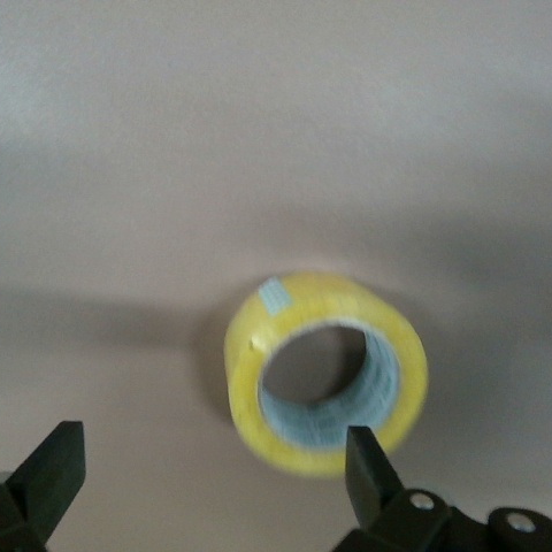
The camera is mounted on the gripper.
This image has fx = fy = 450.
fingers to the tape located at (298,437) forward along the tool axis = 0.087 m.
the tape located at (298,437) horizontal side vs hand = Right.
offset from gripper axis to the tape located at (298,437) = Right by 0.041 m, down by 0.035 m.
